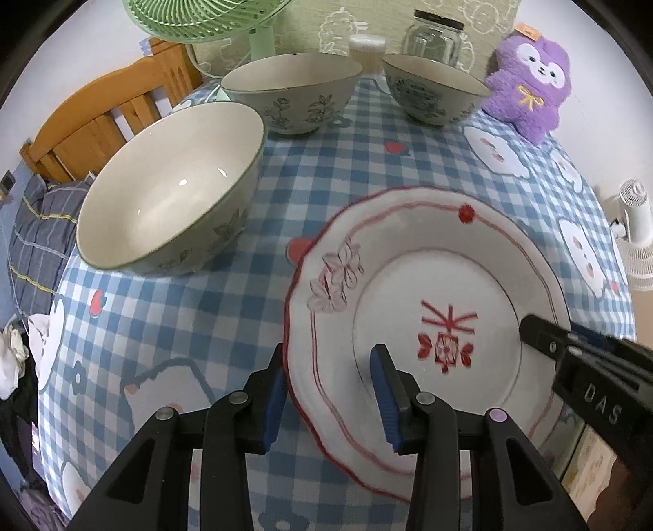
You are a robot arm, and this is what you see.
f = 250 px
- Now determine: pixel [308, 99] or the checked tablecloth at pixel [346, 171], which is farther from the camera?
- The checked tablecloth at pixel [346, 171]
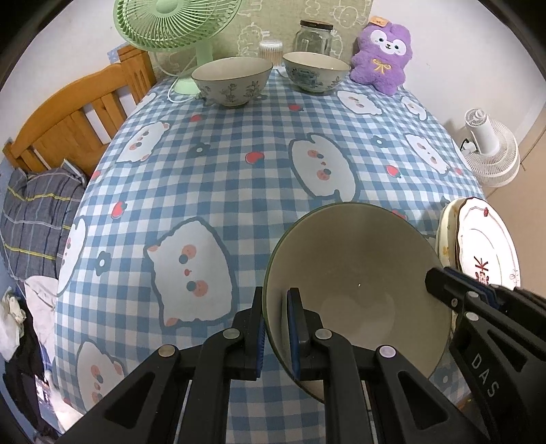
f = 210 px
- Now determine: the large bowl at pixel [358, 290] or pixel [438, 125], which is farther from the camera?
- Pixel [438, 125]
